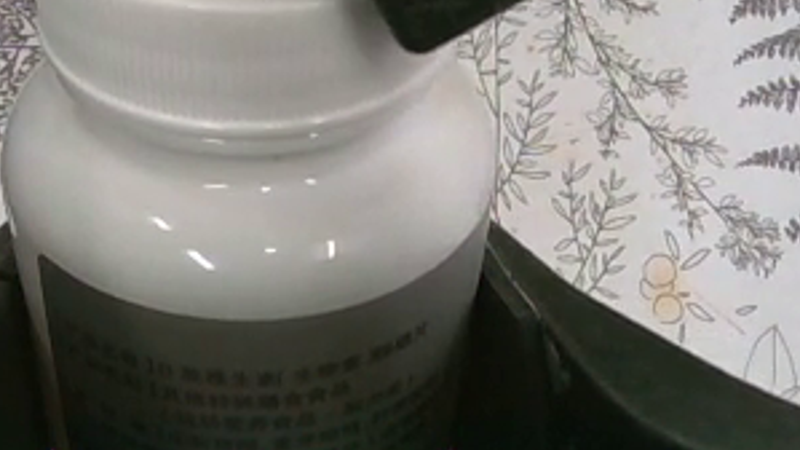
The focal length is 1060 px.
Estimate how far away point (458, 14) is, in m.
0.076
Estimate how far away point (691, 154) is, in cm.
30.2
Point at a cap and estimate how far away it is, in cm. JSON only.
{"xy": [207, 9], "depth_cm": 7.9}
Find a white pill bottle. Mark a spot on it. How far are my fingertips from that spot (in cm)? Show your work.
Where the fingertips would meet: at (256, 225), depth: about 14.9 cm
White pill bottle: at (250, 186), depth: about 9.0 cm
Ahead = object depth - fingertip depth = 9.0 - 14.9 = -5.9 cm
Right of the fingertips: about 0.0 cm
Down from the fingertips: about -1.1 cm
Total distance = sqrt(ahead^2 + right^2 + down^2) = sqrt((-5.9)^2 + 0.0^2 + (-1.1)^2) = 6.0 cm
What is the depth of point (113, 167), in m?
0.092
